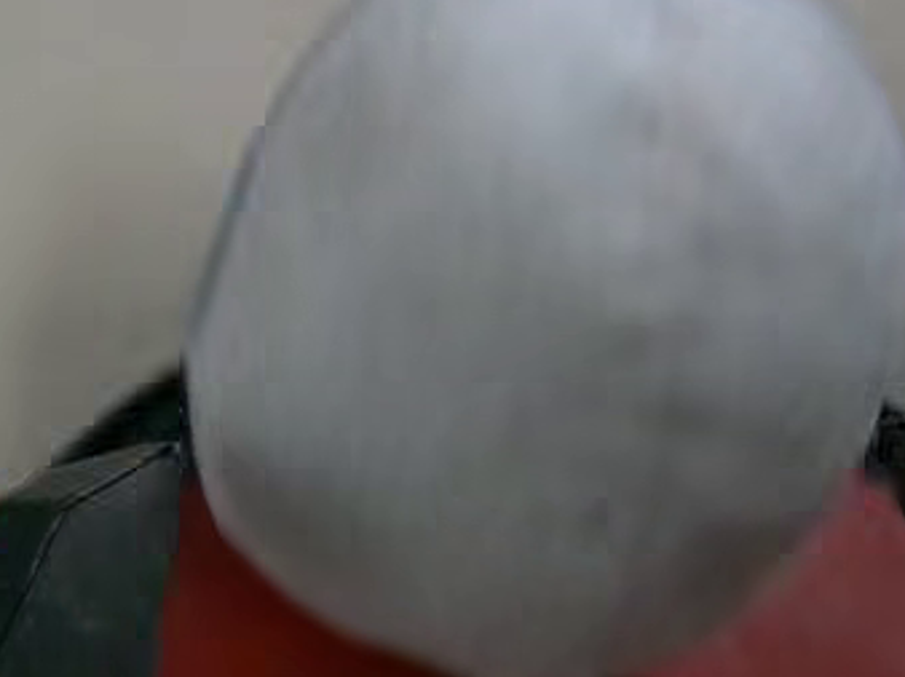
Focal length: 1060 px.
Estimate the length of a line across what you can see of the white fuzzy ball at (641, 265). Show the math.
Real size: about 6.2 cm
Edges: (303, 58), (876, 409)
Size in the image = sqrt((876 - 303)^2 + (409 - 58)^2) = 672 px
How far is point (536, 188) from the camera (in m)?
0.083
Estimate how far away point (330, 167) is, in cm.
9.4
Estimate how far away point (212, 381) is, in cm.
10.2
